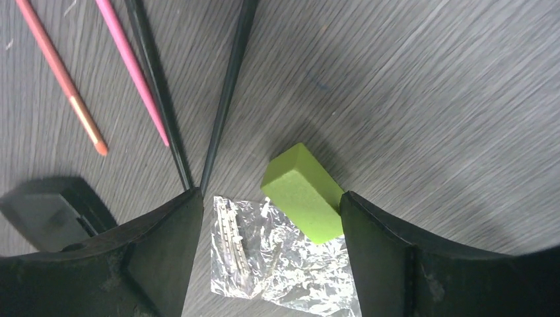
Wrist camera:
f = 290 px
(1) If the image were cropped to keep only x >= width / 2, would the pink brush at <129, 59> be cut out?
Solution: yes
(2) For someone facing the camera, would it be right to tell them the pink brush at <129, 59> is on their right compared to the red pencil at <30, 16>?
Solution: no
